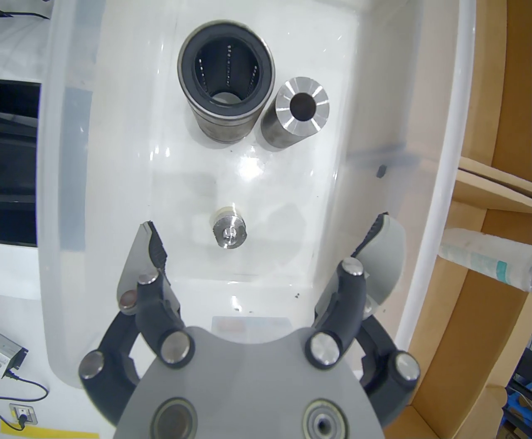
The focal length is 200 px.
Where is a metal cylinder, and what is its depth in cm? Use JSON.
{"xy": [226, 69], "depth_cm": 12.7}
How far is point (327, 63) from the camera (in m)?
0.177
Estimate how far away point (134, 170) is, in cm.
16.6
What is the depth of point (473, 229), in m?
0.232
